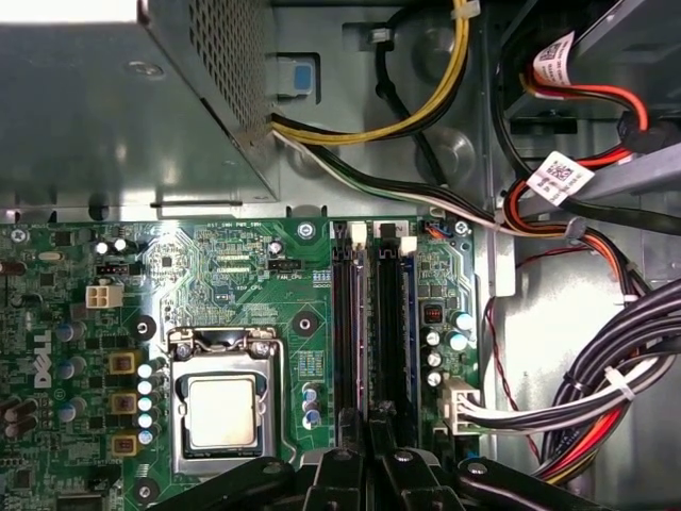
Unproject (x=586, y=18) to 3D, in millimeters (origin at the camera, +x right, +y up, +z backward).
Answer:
(81, 79, -136)

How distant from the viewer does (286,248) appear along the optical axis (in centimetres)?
19.7

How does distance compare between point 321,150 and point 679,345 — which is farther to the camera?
point 321,150

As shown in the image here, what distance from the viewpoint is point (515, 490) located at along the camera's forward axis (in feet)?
0.293

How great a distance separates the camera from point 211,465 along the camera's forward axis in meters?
0.189

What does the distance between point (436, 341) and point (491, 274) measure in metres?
0.047

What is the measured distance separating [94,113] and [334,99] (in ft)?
0.466

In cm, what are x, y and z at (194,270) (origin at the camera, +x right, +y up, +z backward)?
(-6.7, -0.4, -19.6)

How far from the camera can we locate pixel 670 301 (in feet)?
0.458

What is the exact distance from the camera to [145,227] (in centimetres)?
19.6

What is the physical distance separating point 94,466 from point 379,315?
149mm

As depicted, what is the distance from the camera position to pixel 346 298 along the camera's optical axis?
0.182m

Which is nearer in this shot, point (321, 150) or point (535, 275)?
point (321, 150)

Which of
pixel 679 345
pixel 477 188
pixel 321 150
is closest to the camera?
pixel 679 345

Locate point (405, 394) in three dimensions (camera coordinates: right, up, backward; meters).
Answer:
(0.029, -0.057, -0.181)

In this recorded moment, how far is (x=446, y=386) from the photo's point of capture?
0.181 metres

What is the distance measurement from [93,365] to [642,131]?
233mm

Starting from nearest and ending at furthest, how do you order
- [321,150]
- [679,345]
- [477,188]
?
1. [679,345]
2. [321,150]
3. [477,188]

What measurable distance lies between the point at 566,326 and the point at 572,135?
9.6 centimetres

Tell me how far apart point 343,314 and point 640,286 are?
11.8cm

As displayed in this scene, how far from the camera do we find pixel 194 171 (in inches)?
5.59

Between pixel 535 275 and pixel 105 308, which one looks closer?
pixel 105 308

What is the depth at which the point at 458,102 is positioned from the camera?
212 mm
